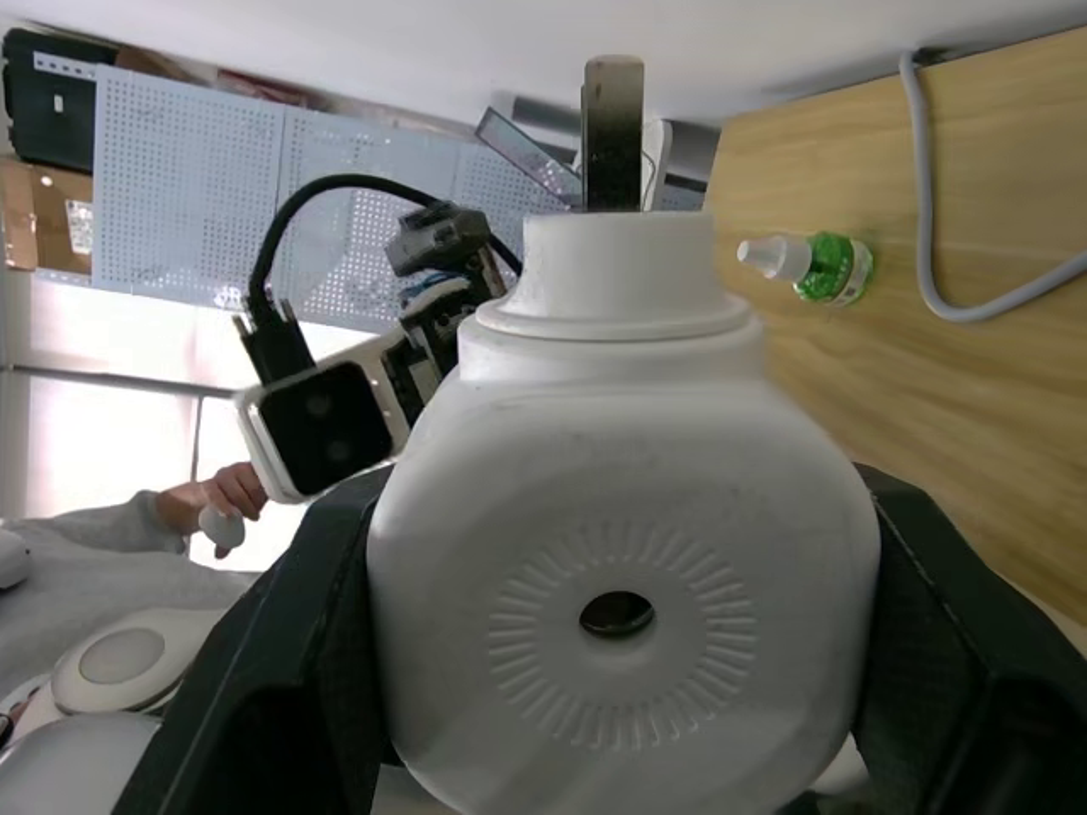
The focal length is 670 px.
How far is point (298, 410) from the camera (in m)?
0.226
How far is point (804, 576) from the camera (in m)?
0.070
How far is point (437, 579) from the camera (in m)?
0.069
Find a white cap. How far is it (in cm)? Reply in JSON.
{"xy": [783, 255], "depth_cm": 43.3}
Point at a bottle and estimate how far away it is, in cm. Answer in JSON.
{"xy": [827, 267], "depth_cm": 43.7}
